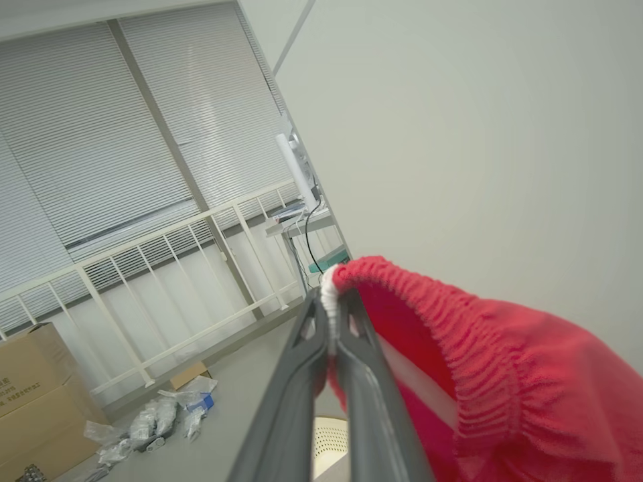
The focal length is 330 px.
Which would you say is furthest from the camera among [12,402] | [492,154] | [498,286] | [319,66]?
[12,402]

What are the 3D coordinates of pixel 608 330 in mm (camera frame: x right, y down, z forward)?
(487, 152, 537)

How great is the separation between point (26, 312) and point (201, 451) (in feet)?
3.85

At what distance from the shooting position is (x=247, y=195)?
2048 mm

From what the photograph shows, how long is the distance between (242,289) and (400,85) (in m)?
1.68

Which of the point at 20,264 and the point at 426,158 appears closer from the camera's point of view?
the point at 426,158

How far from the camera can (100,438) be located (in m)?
1.57

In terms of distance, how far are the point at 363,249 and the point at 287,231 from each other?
1.697 ft

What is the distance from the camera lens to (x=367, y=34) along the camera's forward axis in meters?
0.68

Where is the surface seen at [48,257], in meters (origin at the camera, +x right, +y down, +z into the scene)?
(-1.394, 0.084, 1.689)

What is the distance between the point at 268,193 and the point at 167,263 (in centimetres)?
72.0

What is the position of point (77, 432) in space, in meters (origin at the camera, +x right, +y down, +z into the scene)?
(-1.140, 0.894, 1.529)

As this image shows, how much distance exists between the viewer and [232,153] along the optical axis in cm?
199.6

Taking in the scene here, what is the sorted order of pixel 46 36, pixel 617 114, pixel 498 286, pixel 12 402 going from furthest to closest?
1. pixel 46 36
2. pixel 12 402
3. pixel 498 286
4. pixel 617 114

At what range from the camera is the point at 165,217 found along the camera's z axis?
1.88 m

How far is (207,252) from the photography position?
6.558 ft

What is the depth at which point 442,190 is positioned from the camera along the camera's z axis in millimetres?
692

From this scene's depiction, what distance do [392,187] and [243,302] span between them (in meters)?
1.55

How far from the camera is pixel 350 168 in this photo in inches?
35.65

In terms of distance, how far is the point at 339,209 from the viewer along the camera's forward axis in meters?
1.03

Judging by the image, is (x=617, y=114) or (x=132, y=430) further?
(x=132, y=430)

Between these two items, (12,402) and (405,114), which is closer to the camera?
(405,114)

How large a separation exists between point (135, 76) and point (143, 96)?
0.357ft
